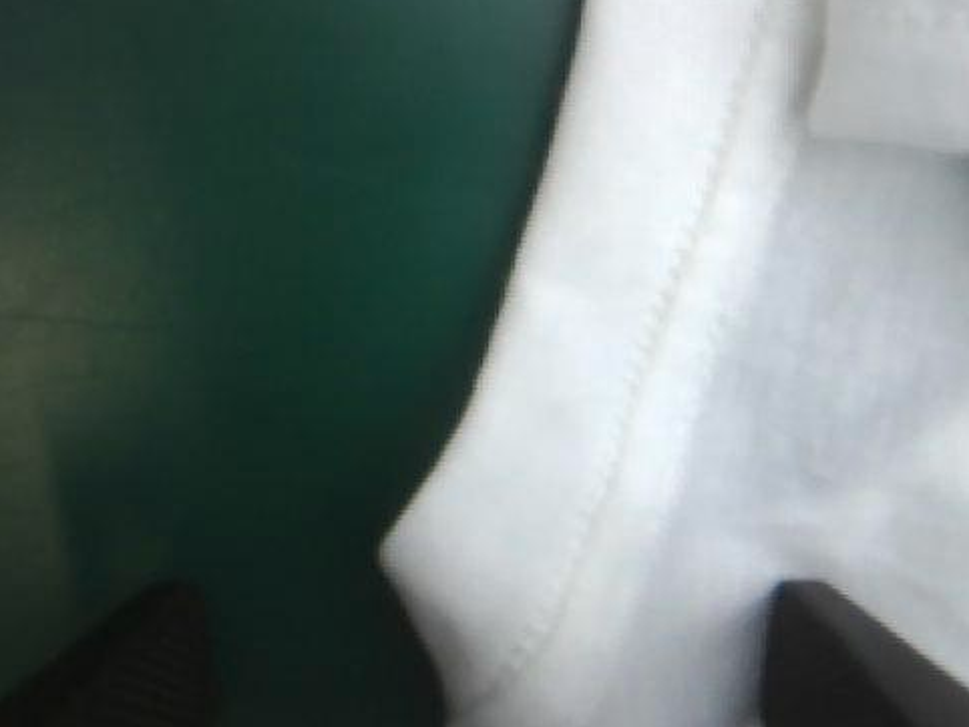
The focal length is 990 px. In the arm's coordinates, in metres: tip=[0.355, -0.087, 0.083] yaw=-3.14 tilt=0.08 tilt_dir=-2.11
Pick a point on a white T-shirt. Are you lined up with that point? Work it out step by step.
White T-shirt: at (819, 334)
Going straight down, the gripper lands at: (501, 650)
Gap right in the picture ~ 0.036 m
Gap up in the picture ~ 0.038 m
Picture right, in the arm's axes = (cos(yaw), sin(yaw)) = (cos(-3.14), sin(-3.14)) = (-1.000, -0.002)
Picture up, in the arm's axes = (-sin(yaw), cos(yaw)) = (0.002, -1.000)
Move = gap right * picture right + gap up * picture up = 0.036 * (-1.000, -0.002) + 0.038 * (0.002, -1.000) = (-0.036, -0.038) m
Goal = tip + move = (0.355, -0.087) + (-0.036, -0.038) = (0.319, -0.125) m
Distance to move = sqrt((-0.036)**2 + (-0.038)**2) = 0.052 m
Lined up (within 0.02 m)? 0.052 >= 0.02, so no
